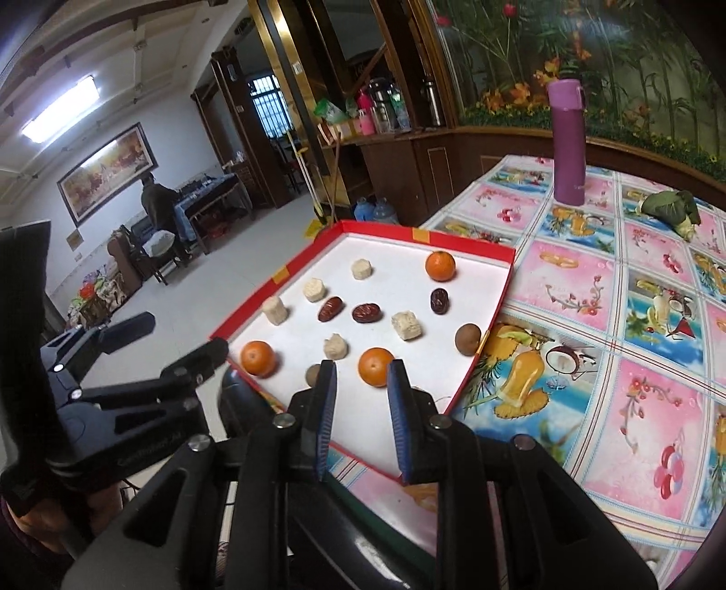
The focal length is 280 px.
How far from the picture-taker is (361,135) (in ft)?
5.460

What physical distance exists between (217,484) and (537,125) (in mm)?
1498

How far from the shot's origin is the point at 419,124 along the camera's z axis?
1371mm

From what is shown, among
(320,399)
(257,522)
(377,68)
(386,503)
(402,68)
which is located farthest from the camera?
(377,68)

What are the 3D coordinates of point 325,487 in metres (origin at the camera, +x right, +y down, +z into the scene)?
(-0.025, 0.139, 0.171)

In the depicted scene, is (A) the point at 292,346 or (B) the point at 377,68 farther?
(B) the point at 377,68

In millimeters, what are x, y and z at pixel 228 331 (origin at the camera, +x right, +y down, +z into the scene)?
(-158, 39, 310)

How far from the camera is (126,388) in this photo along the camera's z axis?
8.7cm

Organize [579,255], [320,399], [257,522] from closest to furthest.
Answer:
[257,522] → [320,399] → [579,255]

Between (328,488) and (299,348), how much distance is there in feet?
0.476

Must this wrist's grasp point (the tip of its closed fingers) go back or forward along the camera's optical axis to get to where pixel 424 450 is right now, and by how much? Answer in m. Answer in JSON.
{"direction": "back", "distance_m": 0.062}

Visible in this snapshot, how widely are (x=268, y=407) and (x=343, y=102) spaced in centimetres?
223.2

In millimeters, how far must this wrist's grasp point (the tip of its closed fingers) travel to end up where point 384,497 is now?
107

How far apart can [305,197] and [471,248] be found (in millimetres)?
3588

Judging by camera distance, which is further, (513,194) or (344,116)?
(344,116)

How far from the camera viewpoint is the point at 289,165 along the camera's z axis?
3648 millimetres

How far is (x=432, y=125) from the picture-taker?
1.393 metres

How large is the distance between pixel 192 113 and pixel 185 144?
61.4cm

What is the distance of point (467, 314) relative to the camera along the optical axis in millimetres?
258

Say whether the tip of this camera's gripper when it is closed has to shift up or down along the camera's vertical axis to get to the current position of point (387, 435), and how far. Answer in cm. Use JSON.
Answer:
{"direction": "down", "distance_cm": 6.6}

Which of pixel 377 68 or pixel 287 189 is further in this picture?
pixel 287 189

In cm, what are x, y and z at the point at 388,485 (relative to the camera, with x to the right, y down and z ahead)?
(2.1, 13.2, 16.5)

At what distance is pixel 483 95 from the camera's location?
3.432ft

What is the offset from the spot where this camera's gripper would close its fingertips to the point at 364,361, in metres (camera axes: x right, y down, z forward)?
(0.003, 0.013, 0.091)

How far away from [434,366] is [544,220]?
31.2 cm

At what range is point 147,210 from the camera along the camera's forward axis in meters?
2.536

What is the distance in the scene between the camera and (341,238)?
423mm
